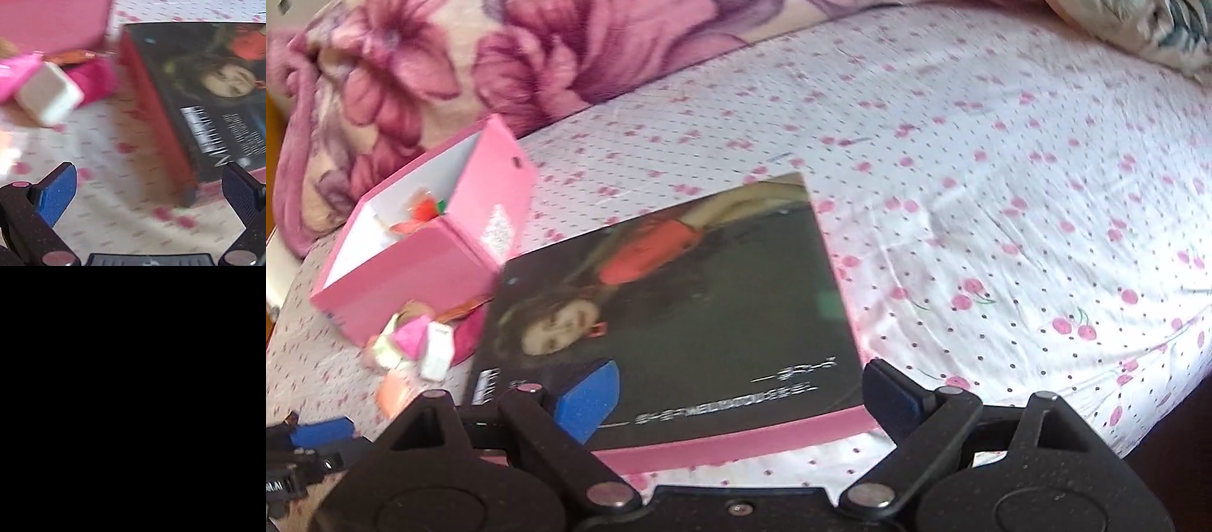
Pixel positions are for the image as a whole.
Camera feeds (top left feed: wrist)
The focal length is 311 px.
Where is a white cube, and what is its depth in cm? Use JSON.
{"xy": [48, 96], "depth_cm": 25.9}
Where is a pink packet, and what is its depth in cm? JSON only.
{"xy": [5, 74], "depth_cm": 25.3}
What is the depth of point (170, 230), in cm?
22.2
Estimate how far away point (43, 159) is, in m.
0.242
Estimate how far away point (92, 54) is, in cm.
31.0
